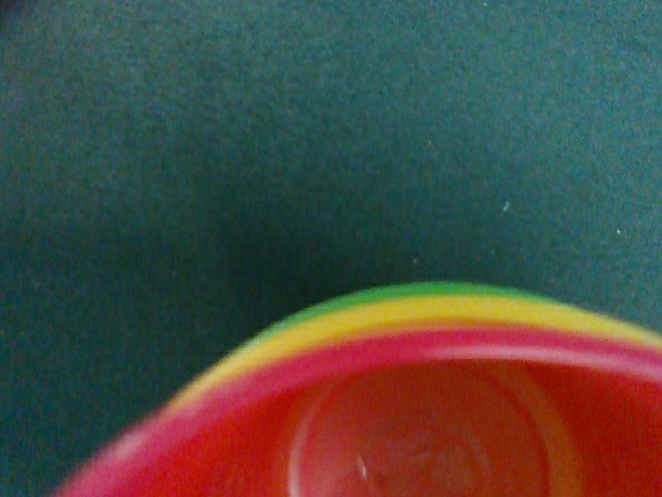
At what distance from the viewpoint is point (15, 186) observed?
160 millimetres

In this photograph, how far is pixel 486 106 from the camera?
0.516 feet

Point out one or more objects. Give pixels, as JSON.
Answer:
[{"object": "pink cup", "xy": [415, 442]}]

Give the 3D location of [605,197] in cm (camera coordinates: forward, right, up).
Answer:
(15.7, 6.5, 1.2)

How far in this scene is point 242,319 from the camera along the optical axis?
15.9 centimetres

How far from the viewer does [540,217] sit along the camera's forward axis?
0.515 feet

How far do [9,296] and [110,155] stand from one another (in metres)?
0.042

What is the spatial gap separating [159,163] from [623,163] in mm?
111

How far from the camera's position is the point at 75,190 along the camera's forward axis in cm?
16.0

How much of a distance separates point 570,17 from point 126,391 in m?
0.138

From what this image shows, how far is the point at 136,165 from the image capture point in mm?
159

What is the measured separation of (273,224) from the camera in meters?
0.159

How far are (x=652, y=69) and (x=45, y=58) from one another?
0.144 m

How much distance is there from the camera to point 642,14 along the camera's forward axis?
0.156 metres

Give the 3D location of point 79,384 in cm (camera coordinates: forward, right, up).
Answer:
(16.0, -6.1, -3.3)
